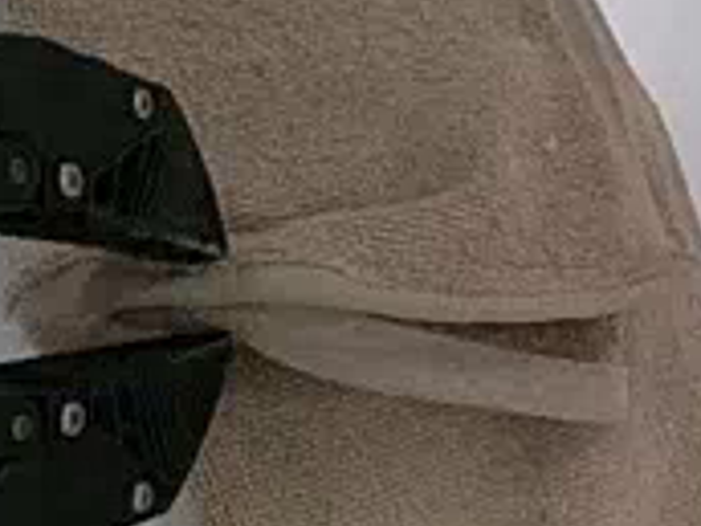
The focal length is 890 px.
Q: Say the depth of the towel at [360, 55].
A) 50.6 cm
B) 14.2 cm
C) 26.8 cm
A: C
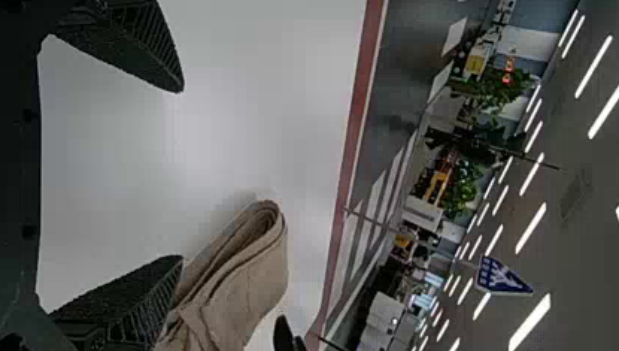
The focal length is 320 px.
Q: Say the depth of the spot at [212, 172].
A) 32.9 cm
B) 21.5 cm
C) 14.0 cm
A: A
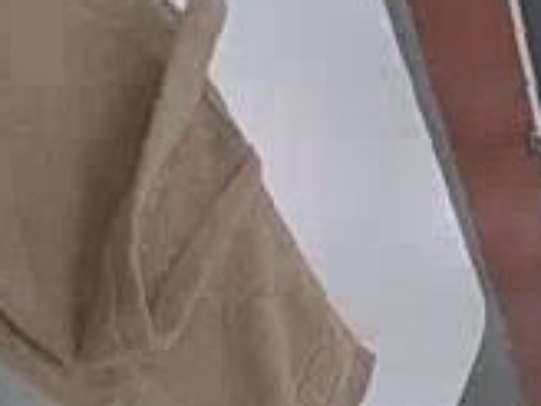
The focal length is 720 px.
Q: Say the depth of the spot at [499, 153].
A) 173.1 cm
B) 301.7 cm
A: B
